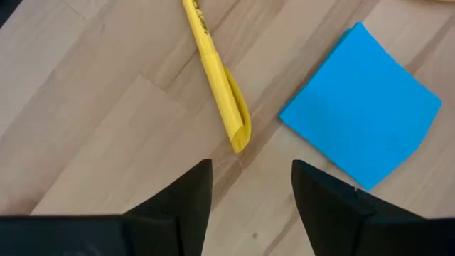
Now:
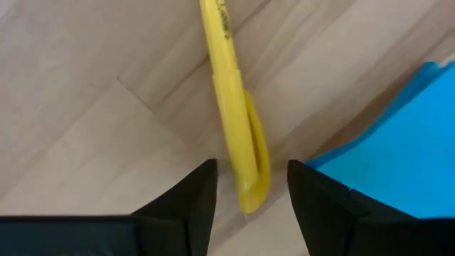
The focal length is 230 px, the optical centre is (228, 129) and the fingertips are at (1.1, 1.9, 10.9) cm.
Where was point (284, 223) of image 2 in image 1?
[272, 166]
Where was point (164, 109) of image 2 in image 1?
[172, 88]
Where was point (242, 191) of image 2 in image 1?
[231, 136]
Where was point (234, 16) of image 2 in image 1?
[211, 23]
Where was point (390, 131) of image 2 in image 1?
[327, 76]
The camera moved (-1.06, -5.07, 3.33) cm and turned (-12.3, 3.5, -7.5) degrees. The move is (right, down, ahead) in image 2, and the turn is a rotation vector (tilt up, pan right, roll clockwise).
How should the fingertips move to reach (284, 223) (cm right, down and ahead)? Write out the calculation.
In image 1: (272, 166)
Lens distortion: small
Without the rotation = (272, 166) rotated by (12.3, -3.5, 7.5) degrees = (255, 121)
Shift in y = 121 - 223 = -102 px
Pixels from centre = 121 - 129 = -8 px
Depth = (focal length · move down - pixels from centre · move ahead) / shift = (230 · (-5.07) - (-8) · 3.33) / (-102) = (-1166.1 - (-26.64)) / (-102) = -1139.46 / (-102) = 11.2 cm
Right of the camera = (x - centre x) · depth / focal length = (284 - 228) · 11.2 / 230 = 2.7 cm
Down from the camera = (y - centre y) · depth / focal length = (223 - 129) · 11.2 / 230 = 4.6 cm
Offset = (right, down, depth) - fingertips = (2.7, 4.6, 11.2) - (1.1, 1.9, 10.9) = (1.6, 2.7, 0.3) cm
Between the fingers? no
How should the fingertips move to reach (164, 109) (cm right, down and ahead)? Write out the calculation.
In image 1: (172, 88)
Lens distortion: small
Without the rotation = (172, 88) rotated by (12.3, -3.5, 7.5) degrees = (162, 24)
Shift in y = 24 - 109 = -85 px
Pixels from centre = 24 - 129 = -105 px
Depth = (focal length · move down - pixels from centre · move ahead) / shift = (230 · (-5.07) - (-105) · 3.33) / (-85) = (-1166.1 - (-349.65)) / (-85) = -816.45 / (-85) = 9.6 cm
Right of the camera = (x - centre x) · depth / focal length = (164 - 228) · 9.6 / 230 = -2.7 cm
Down from the camera = (y - centre y) · depth / focal length = (109 - 129) · 9.6 / 230 = -0.8 cm
Offset = (right, down, depth) - fingertips = (-2.7, -0.8, 9.6) - (1.1, 1.9, 10.9) = (-3.8, -2.7, -1.3) cm
Between the fingers? no
